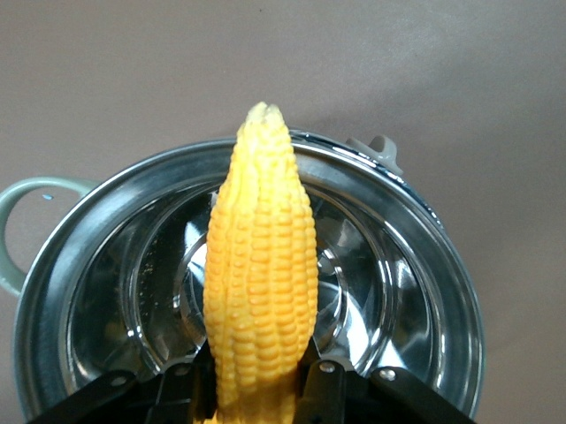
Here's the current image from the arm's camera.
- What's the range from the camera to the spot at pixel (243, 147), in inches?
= 4.9
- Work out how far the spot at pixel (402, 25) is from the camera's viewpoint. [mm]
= 265
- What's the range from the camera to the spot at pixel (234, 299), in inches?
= 4.6
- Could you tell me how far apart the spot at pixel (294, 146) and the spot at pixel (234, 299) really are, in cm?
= 7.1
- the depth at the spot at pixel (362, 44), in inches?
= 10.5
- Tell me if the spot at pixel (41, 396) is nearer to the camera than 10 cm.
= no
